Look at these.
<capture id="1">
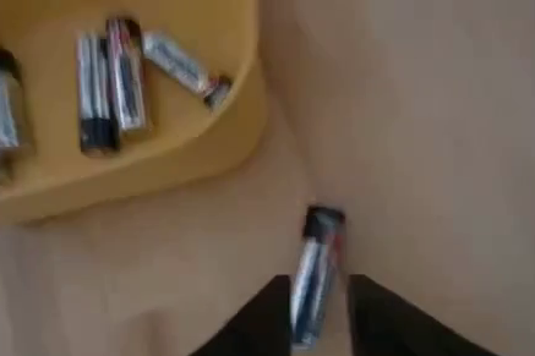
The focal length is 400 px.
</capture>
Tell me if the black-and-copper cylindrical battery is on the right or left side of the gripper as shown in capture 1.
Left.
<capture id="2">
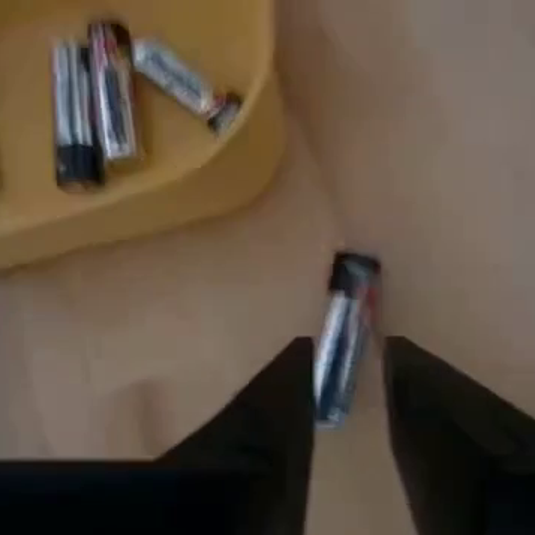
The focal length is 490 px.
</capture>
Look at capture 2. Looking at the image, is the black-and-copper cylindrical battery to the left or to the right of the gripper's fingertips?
Left.
